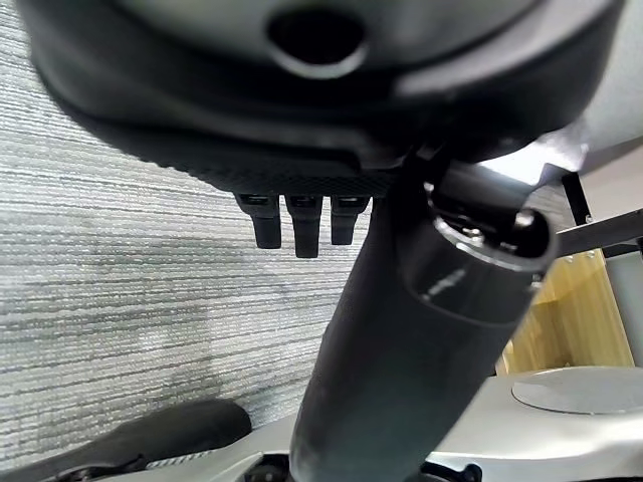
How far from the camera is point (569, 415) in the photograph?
13.3 cm

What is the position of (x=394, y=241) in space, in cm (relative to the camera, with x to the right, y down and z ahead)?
(1.1, -0.2, 5.6)

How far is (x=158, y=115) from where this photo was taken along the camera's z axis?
0.05 metres

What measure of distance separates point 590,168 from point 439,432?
107.5cm

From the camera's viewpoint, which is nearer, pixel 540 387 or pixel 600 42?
pixel 600 42

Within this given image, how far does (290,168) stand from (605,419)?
6.44 inches

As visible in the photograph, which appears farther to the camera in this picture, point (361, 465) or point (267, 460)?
point (267, 460)

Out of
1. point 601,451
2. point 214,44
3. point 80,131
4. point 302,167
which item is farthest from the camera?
point 80,131

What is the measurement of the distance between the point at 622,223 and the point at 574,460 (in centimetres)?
23.4

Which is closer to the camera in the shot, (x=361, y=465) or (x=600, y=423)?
(x=361, y=465)

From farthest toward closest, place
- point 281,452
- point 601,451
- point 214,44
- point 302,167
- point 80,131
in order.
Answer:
point 80,131
point 281,452
point 601,451
point 302,167
point 214,44

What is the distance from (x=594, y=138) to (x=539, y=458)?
72.2cm

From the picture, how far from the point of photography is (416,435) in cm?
6.7

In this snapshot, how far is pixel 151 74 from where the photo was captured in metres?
0.04

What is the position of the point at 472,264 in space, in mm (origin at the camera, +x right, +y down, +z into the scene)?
(22, 2, 50)

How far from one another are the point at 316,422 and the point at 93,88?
8.0 cm

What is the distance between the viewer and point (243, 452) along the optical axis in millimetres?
145

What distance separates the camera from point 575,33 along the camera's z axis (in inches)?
1.57

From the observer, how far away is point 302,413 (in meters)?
0.09

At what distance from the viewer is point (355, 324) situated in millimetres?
64

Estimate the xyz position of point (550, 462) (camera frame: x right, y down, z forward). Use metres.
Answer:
(0.073, 0.072, 0.103)

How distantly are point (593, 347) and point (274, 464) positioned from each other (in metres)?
0.45

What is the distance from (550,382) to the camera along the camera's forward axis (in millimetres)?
171
